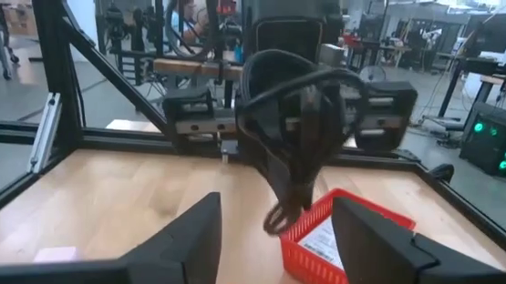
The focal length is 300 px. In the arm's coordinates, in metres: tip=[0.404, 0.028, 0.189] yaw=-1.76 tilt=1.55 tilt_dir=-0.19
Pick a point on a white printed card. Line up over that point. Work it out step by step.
White printed card: at (317, 243)
Where the gripper would land: below the image
Gap right in the image ≈ 0.074 m
Gap up in the image ≈ 0.202 m
Image right, in the arm's axes = (cos(yaw), sin(yaw)) = (cos(-1.76), sin(-1.76)) = (-0.188, -0.982)
Image up, in the arm's axes = (-sin(yaw), cos(yaw)) = (0.982, -0.188)
Move = gap right * image right + gap up * image up = 0.074 * (-0.188, -0.982) + 0.202 * (0.982, -0.188) = (0.184, -0.111) m
Target = tip + move = (0.404, 0.028) + (0.184, -0.111) = (0.588, -0.083) m
Distance to move = sqrt(0.184^2 + (-0.111)^2) = 0.215 m
Lined up to begin with (within 0.02 m)? 0.215 >= 0.02, so no
